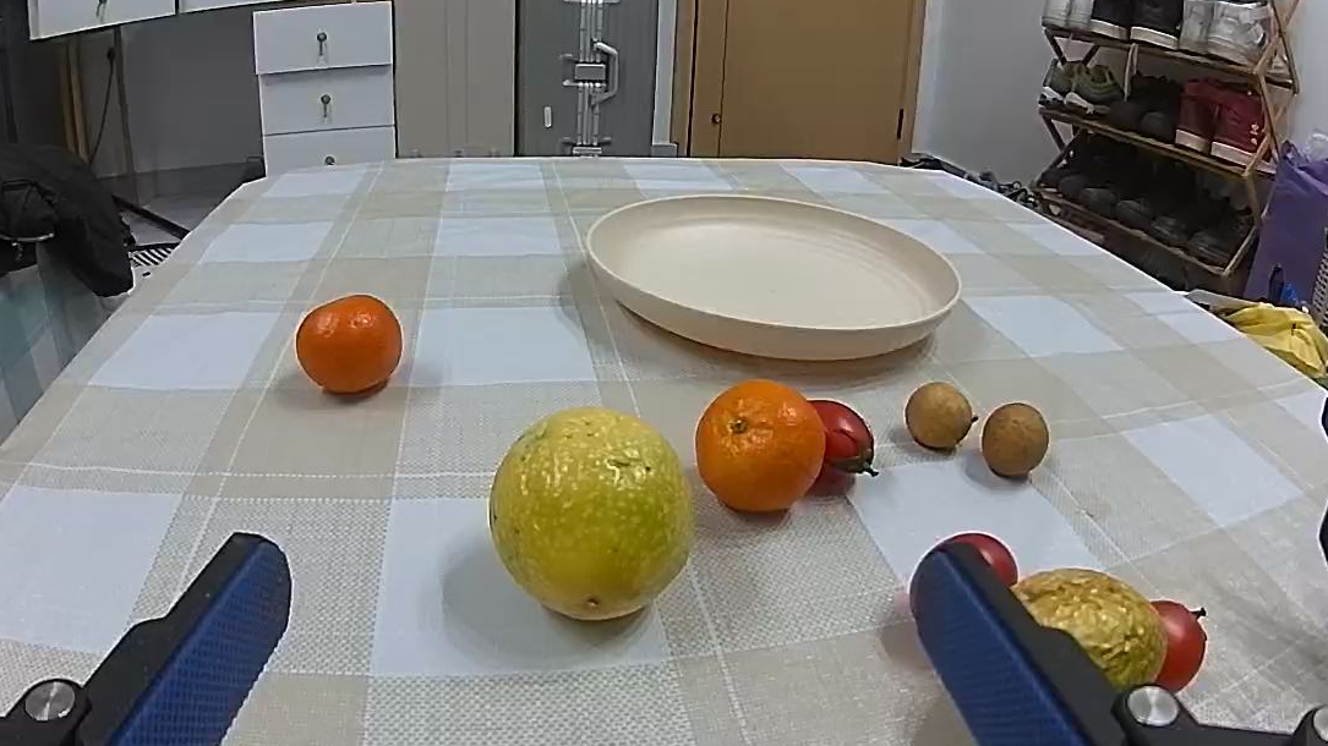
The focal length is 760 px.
- camera-nearest of the smooth yellow fruit at (590, 492) and the cream plate: The smooth yellow fruit
- 3D dist the small yellow fruit at (936, 409) to the cream plate at (766, 276): 17 centimeters
- width of the smooth yellow fruit at (590, 492) in scene: 5 centimeters
